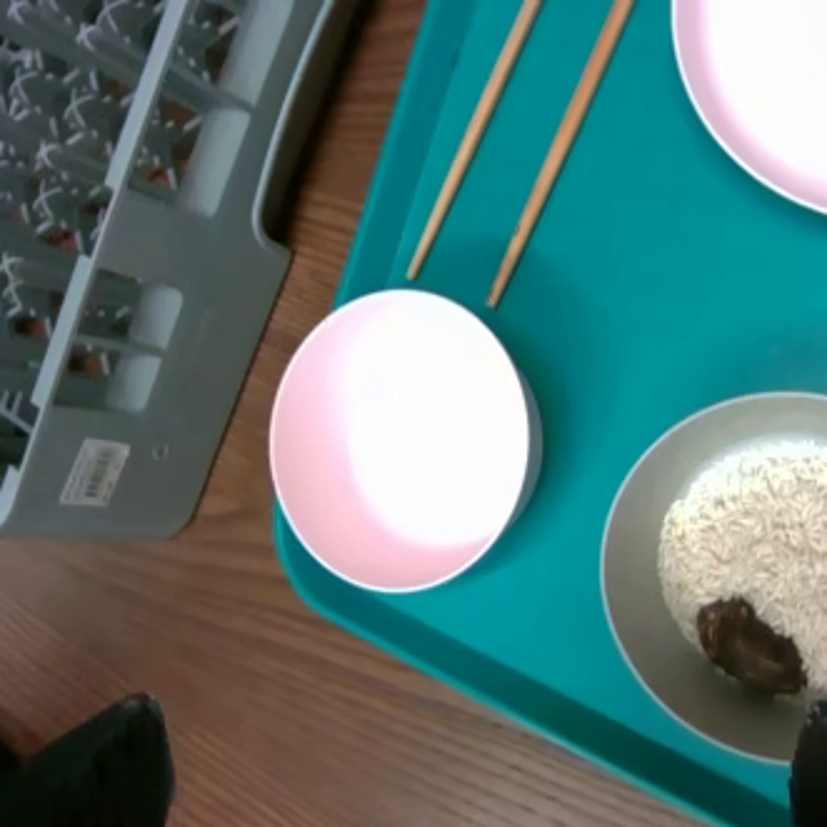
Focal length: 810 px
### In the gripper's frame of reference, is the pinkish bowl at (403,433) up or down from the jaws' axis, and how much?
7.4 centimeters down

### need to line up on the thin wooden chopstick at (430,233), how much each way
2.3 centimeters left, then 0.7 centimeters up

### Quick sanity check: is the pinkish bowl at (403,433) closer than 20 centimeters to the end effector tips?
No

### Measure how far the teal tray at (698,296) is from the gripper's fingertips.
25.7 centimeters

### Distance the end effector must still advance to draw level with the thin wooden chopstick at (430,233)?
30.2 centimeters

